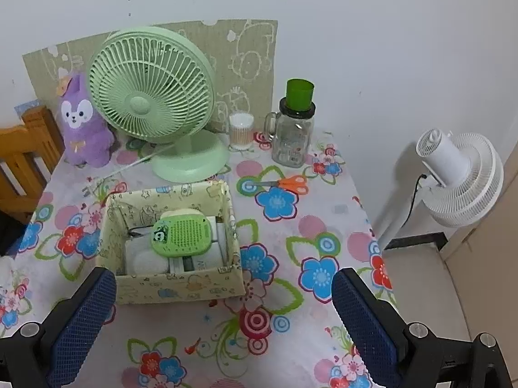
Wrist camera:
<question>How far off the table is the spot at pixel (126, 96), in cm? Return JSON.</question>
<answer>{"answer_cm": 22.8}</answer>
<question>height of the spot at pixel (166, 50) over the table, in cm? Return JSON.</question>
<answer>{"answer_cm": 29.0}</answer>
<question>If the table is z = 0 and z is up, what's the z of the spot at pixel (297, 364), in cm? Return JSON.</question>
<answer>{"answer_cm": 0.0}</answer>
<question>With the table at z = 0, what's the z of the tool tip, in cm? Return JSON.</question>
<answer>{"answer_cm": 29.1}</answer>
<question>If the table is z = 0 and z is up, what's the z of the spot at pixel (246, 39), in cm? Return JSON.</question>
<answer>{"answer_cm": 23.7}</answer>
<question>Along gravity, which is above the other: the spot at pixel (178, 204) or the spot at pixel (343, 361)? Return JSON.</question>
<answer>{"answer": "spot at pixel (178, 204)"}</answer>
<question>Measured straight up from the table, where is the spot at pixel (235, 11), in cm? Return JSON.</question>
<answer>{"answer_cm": 30.2}</answer>
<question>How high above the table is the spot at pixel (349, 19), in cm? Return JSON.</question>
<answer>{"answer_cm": 30.1}</answer>
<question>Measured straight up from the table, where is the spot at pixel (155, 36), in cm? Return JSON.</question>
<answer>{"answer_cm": 31.3}</answer>
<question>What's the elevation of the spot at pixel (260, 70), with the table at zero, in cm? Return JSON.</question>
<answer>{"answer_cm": 16.2}</answer>
